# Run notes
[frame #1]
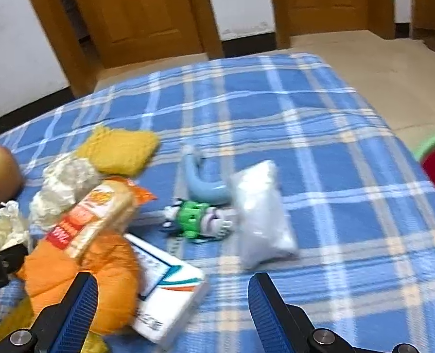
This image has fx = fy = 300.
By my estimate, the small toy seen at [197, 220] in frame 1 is 19.4 centimeters from the camera.
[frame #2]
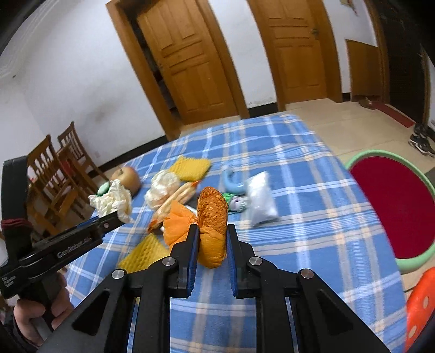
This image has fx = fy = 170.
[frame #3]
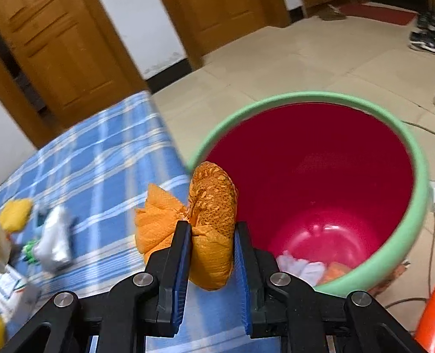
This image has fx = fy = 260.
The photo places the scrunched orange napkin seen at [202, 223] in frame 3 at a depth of 11.5 centimeters.
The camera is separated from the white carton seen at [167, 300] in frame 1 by 15.2 centimeters.
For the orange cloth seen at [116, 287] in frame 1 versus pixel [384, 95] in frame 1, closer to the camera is the orange cloth seen at [116, 287] in frame 1.
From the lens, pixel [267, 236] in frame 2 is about 18.0 centimeters away.
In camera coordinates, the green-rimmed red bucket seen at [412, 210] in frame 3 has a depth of 14.3 centimeters.
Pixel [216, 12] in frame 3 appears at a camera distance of 185.7 centimeters.
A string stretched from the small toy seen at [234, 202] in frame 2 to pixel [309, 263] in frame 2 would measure 12.0 centimeters.
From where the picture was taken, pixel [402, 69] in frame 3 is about 106.7 centimeters away.
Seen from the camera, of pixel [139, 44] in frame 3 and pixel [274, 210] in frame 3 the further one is pixel [139, 44] in frame 3.
